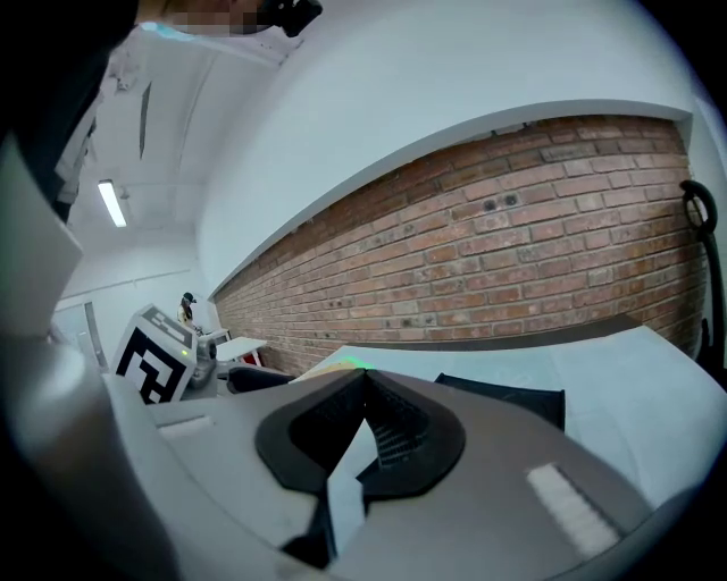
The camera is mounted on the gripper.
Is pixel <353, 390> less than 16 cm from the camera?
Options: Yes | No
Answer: Yes
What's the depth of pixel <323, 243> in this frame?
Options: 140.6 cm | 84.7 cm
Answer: 84.7 cm
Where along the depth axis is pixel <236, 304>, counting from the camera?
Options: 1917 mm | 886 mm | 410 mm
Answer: 1917 mm
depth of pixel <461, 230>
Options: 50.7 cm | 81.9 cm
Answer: 50.7 cm
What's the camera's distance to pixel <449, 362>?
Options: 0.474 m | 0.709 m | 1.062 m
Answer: 0.474 m
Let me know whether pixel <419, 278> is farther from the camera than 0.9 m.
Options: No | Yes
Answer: No
